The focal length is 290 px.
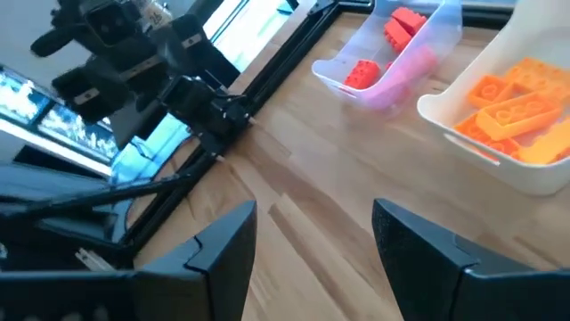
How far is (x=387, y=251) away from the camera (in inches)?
3.62

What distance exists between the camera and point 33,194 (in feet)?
7.824

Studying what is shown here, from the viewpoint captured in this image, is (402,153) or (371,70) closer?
(402,153)

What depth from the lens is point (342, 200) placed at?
410 mm

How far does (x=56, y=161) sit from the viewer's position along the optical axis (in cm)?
311.9

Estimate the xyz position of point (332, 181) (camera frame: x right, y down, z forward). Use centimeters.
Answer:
(6.3, 3.1, 43.7)

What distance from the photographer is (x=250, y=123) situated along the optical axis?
64.2 centimetres

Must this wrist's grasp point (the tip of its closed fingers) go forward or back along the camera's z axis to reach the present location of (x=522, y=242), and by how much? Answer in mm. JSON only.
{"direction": "forward", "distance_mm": 163}

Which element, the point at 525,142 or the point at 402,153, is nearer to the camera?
the point at 525,142

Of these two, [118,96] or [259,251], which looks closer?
[118,96]

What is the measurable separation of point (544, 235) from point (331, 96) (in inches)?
14.34

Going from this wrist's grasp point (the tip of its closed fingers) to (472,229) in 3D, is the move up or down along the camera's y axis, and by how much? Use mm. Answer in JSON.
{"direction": "down", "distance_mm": 54}

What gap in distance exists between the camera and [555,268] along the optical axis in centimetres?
25.0

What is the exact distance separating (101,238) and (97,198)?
10.8 cm

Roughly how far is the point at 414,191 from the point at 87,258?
638 millimetres

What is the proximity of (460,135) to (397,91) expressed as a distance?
14.3cm

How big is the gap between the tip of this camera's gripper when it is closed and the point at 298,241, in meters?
0.325

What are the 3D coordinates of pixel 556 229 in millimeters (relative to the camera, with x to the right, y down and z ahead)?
(243, 63, 263)

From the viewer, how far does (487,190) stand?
12.23 inches

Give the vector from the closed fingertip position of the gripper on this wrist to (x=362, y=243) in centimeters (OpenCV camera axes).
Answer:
(8.0, 8.5, 25.3)

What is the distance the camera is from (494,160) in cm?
26.5

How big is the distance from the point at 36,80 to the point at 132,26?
3159 millimetres

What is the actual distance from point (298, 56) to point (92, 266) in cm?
62.2

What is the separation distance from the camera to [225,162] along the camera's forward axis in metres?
0.627

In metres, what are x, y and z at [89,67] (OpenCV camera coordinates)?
(-0.232, -0.108, 0.330)

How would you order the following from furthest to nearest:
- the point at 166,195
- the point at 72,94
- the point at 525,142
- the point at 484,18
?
the point at 166,195 → the point at 484,18 → the point at 72,94 → the point at 525,142

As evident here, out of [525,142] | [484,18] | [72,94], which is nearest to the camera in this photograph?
[525,142]
